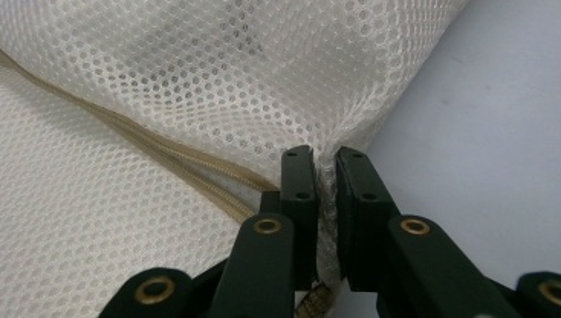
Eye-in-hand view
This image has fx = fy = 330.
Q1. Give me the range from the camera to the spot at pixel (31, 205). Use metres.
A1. 0.121 metres

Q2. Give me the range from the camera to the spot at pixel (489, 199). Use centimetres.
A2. 11.9 centimetres

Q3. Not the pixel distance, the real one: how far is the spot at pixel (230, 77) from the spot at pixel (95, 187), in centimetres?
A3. 6.3 centimetres

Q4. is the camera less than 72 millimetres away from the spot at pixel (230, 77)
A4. no

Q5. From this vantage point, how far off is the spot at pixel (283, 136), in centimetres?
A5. 10.8 centimetres

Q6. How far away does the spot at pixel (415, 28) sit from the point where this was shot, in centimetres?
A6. 9.9 centimetres

